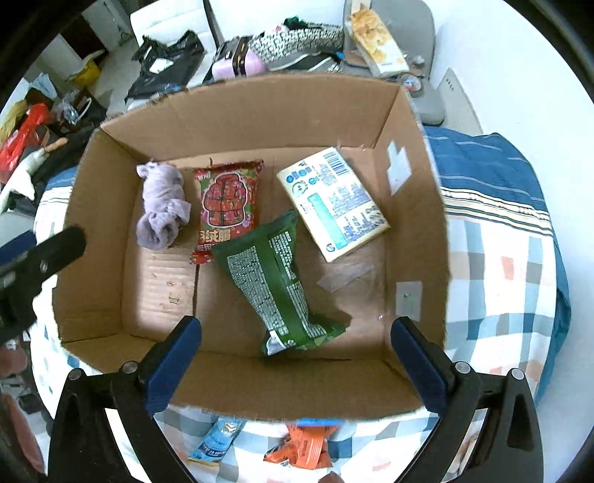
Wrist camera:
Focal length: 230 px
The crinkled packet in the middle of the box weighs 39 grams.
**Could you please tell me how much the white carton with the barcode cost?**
Sorry, the photo can't show that.

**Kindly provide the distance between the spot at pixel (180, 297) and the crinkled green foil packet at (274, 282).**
about 126 mm

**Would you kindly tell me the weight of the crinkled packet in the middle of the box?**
It weighs 39 grams.

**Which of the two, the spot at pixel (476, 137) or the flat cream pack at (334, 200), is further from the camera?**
the spot at pixel (476, 137)

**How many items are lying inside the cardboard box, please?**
There are four items inside the cardboard box.

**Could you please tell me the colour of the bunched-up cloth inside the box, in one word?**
Lilac

